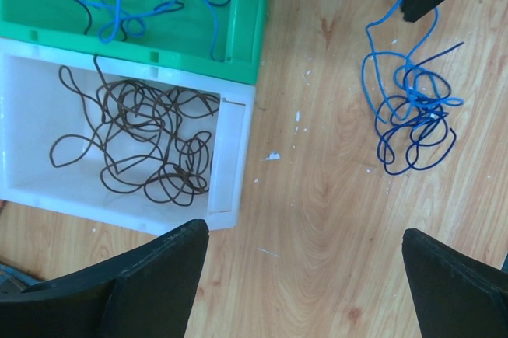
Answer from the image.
If the white plastic bin at (36, 108) were knocked straight sideways toward the farther of the photo's left and right edges, which edge would it head for, left or right?
Right
If one sentence says the white plastic bin at (36, 108) is not left of centre and another says the white plastic bin at (36, 108) is not right of centre, which sentence is wrong, the first or the second?
The first
